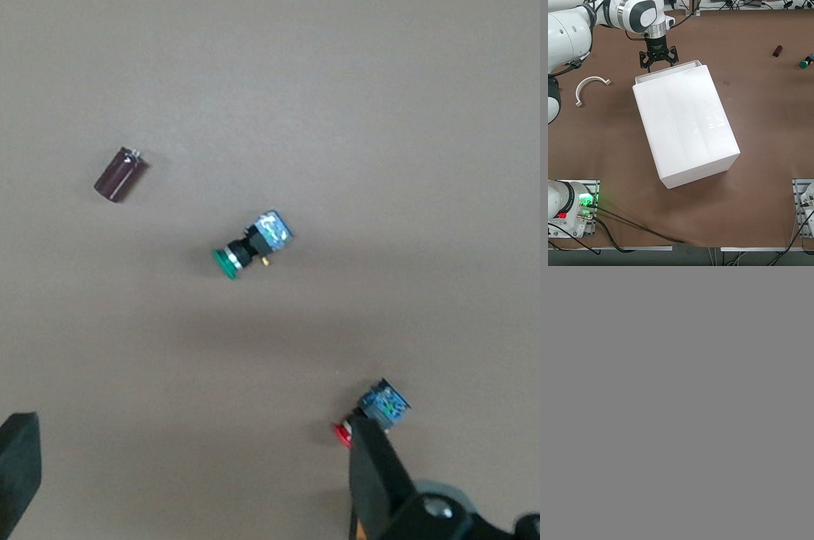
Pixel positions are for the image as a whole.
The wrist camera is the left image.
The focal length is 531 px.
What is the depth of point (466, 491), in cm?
58.2
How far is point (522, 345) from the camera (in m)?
0.561
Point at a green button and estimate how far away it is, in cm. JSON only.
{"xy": [251, 245], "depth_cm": 53.2}
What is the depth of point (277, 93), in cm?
53.8
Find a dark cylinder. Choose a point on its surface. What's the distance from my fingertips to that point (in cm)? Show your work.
Where the fingertips would meet: at (199, 428), depth ≈ 16.4 cm
Dark cylinder: at (121, 173), depth ≈ 52.9 cm
Forward = object depth − fingertip depth = 52.9 − 16.4 = 36.5 cm
Right of the fingertips ≈ -10.3 cm
Down from the fingertips ≈ -12.3 cm
Distance = √(forward² + right² + down²) = √(36.5² + (-10.3)² + (-12.3)²) = 39.9 cm
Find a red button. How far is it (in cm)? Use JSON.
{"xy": [384, 404], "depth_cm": 54.4}
